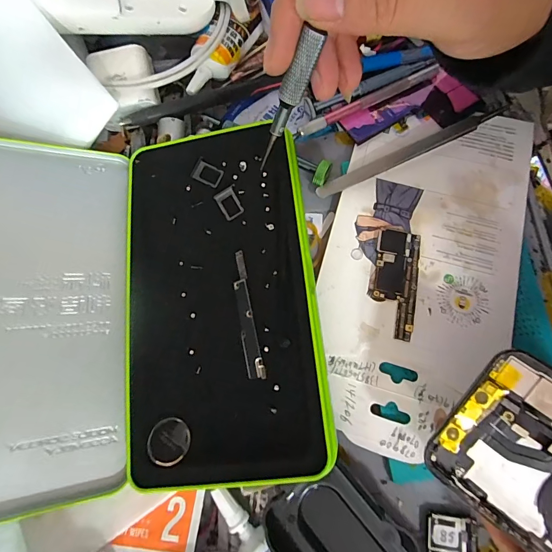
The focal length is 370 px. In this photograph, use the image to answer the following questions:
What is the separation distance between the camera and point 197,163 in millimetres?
223

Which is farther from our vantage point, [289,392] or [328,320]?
[328,320]

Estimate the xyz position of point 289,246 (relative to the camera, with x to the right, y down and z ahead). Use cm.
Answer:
(0.8, -1.7, 20.1)

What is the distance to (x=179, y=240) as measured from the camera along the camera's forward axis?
218mm

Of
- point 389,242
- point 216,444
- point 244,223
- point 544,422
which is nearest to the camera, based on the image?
point 544,422

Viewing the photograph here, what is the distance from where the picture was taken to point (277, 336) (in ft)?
0.632

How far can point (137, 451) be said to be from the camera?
7.64 inches

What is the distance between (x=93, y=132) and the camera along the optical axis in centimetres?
22.9

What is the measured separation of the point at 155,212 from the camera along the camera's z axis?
0.733ft

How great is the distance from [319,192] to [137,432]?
0.175 meters

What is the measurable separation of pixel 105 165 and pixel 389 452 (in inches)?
9.49

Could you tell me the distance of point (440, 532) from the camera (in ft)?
0.669

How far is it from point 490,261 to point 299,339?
0.135 metres

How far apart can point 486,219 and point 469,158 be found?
0.046 meters

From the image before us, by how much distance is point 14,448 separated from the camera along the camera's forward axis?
0.616 ft

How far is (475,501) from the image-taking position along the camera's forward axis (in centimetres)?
16.8

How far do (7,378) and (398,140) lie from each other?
27.3 centimetres

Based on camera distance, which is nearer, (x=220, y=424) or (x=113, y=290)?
(x=220, y=424)

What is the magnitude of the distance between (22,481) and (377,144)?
27.7cm

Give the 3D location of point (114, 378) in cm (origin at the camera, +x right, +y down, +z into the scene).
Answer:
(-8.9, 5.6, 21.1)

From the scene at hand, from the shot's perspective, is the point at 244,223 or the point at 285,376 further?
the point at 244,223

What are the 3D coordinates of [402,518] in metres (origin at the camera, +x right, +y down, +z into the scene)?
(0.069, 0.131, 0.209)

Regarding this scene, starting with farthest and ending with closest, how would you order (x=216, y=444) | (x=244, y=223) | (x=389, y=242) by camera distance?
(x=389, y=242) > (x=244, y=223) > (x=216, y=444)
